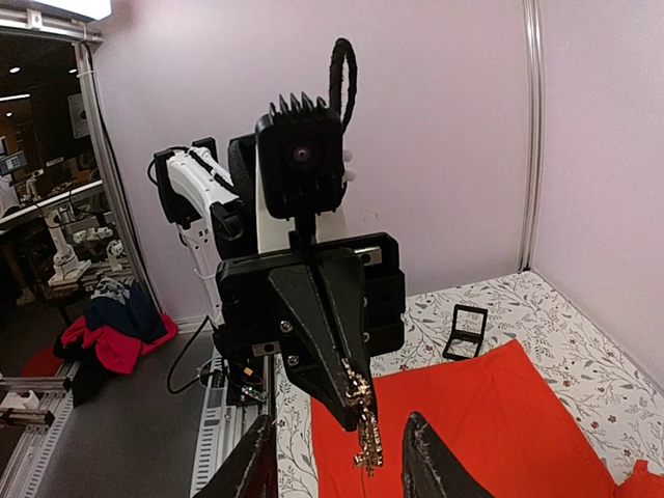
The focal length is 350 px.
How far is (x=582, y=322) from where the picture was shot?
0.659m

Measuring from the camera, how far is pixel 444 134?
0.761 metres

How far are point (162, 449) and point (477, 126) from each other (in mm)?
948

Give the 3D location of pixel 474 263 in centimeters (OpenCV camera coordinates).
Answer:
(38.8, 4.4, 92.3)

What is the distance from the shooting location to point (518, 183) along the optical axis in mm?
840

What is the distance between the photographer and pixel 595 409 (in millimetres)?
456

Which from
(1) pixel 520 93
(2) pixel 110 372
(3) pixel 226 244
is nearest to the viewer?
(3) pixel 226 244

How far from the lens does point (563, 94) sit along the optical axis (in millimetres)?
647

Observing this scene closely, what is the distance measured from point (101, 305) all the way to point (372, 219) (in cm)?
70.1

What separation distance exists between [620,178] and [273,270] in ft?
2.376

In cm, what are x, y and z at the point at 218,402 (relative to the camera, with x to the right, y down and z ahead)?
(-22.0, 29.5, 60.6)

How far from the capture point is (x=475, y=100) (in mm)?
735

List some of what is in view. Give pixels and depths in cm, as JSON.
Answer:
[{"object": "small black square display box", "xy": [467, 330], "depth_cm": 71.6}, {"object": "brooch", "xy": [362, 419], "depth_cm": 11.6}]

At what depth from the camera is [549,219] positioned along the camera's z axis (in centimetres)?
80.1

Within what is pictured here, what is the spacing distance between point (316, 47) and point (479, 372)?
2.346ft

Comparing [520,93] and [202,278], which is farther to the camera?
[520,93]

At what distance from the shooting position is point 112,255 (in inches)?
44.64

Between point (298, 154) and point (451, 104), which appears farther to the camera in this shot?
point (451, 104)
